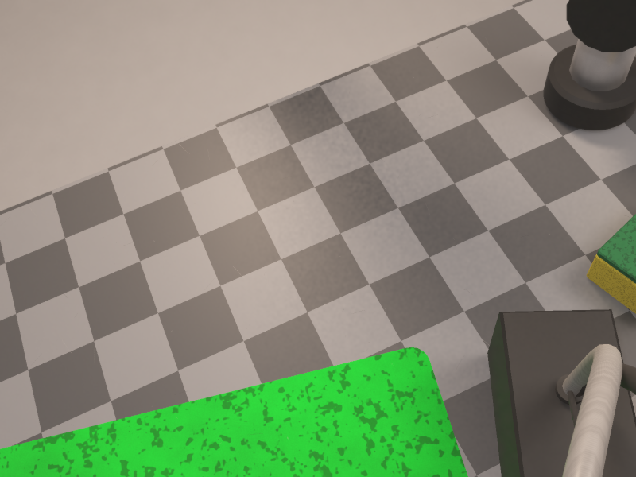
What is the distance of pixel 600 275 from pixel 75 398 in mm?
415

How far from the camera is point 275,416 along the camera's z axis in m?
0.499

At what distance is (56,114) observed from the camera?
1638mm

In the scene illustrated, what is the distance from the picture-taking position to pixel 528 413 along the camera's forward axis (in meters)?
0.407

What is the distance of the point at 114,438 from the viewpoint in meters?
0.503

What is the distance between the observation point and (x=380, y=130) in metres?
0.633

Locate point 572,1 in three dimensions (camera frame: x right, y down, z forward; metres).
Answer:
(0.196, -0.183, 0.520)

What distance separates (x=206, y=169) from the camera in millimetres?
630

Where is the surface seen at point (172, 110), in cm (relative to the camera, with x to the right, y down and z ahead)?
(-34.5, -30.3, 160.4)

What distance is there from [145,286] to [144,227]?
0.198 feet

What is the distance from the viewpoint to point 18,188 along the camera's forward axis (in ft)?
5.011

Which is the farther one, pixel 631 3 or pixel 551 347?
pixel 631 3

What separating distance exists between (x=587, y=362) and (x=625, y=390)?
0.211ft

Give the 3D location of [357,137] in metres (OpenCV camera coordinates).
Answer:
(0.037, -0.095, 0.631)

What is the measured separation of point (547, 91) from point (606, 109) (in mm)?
57

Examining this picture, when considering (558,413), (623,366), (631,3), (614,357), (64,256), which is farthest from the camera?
(64,256)

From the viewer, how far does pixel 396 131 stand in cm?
63.0

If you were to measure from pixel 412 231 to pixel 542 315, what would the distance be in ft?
0.519

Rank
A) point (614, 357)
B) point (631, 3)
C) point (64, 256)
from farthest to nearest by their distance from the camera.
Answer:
point (64, 256)
point (631, 3)
point (614, 357)

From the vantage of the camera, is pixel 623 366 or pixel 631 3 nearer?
pixel 623 366

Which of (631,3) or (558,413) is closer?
(558,413)

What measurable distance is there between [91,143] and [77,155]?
0.143ft

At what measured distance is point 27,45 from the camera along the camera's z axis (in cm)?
178.3
